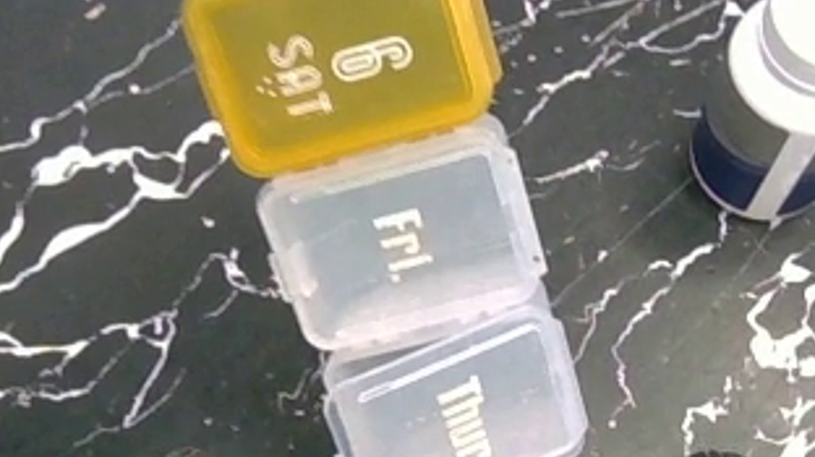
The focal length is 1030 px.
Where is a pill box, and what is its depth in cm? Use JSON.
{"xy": [353, 45], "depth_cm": 14.5}
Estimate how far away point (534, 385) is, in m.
0.16
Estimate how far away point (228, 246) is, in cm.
35.0
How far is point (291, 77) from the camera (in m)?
0.15
